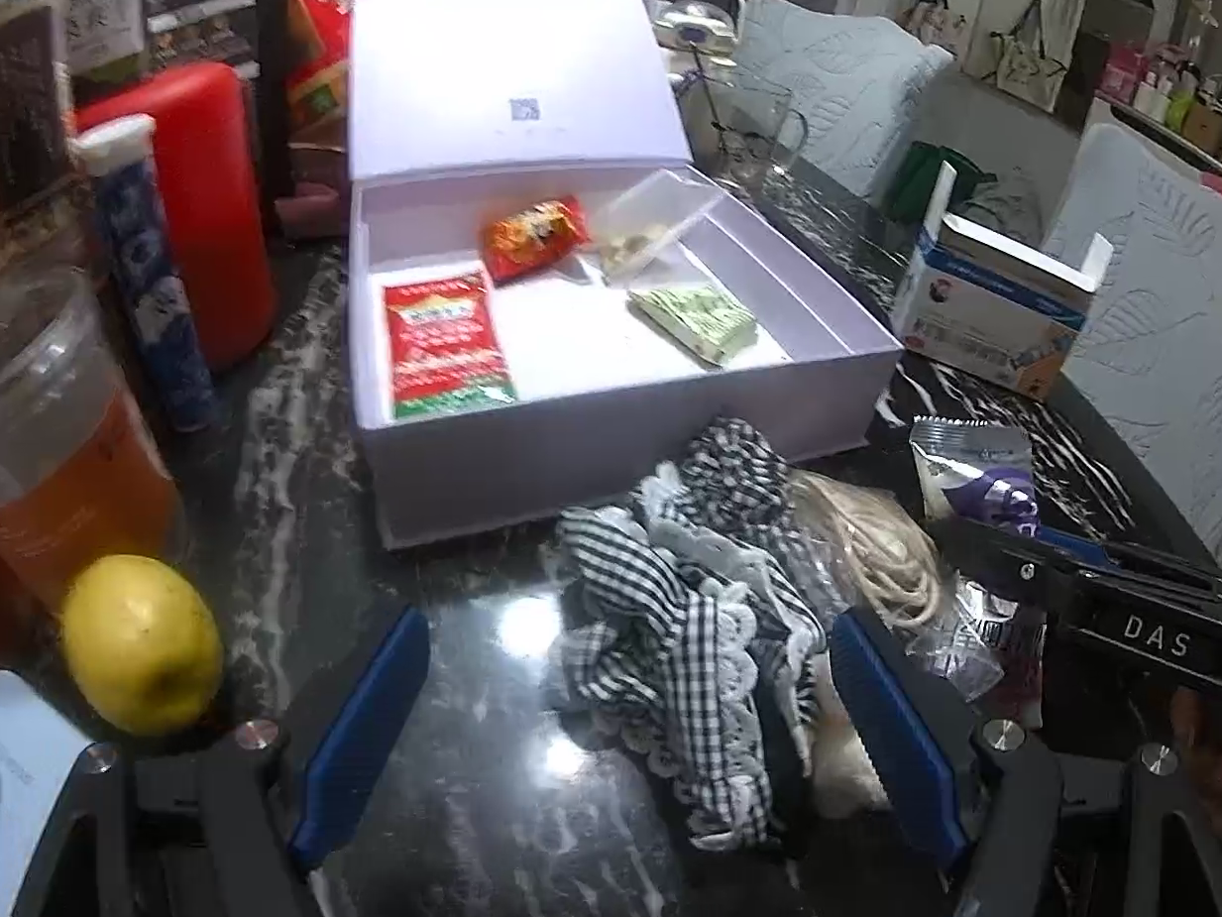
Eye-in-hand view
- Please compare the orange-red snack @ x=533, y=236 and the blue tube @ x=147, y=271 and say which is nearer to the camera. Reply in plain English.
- Of the orange-red snack @ x=533, y=236 and the blue tube @ x=147, y=271, the lower depth value goes to the blue tube.
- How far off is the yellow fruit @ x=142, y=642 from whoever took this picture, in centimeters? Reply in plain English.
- The yellow fruit @ x=142, y=642 appears at a camera distance of 12.1 centimeters.
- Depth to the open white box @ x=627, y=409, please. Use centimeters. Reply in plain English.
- Along the camera's viewing axis, the open white box @ x=627, y=409 is 20.7 centimeters out.
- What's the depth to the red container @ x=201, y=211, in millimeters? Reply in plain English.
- From the lens, the red container @ x=201, y=211 is about 213 millimeters away.
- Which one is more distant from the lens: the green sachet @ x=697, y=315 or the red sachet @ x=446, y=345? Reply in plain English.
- Of the two, the green sachet @ x=697, y=315 and the red sachet @ x=446, y=345, the farther is the green sachet.
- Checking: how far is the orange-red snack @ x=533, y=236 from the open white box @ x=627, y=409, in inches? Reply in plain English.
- The 3D distance between the orange-red snack @ x=533, y=236 and the open white box @ x=627, y=409 comes to 7.0 inches.
